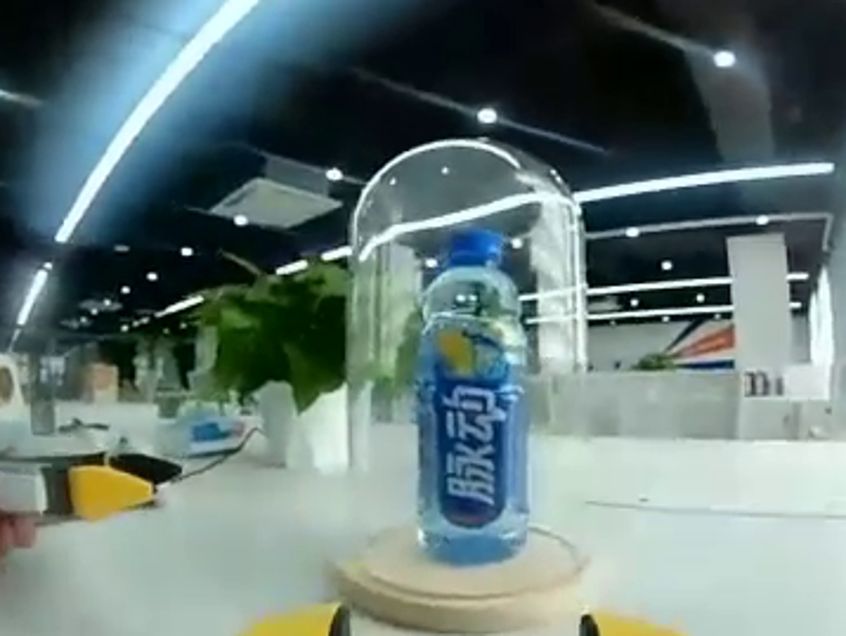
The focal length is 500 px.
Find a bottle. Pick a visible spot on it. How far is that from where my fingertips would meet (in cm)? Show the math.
Where the fingertips would meet: at (509, 579), depth ≈ 12.8 cm
Bottle: at (471, 370), depth ≈ 29.0 cm
Ahead = object depth - fingertip depth = 29.0 - 12.8 = 16.2 cm
Right of the fingertips ≈ -0.9 cm
Down from the fingertips ≈ -5.8 cm
Distance = √(ahead² + right² + down²) = √(16.2² + (-0.9)² + (-5.8)²) = 17.2 cm
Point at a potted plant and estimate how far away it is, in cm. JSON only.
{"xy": [282, 325], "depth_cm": 63.3}
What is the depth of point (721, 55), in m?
2.439
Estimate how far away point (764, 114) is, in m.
2.949
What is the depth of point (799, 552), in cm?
29.6
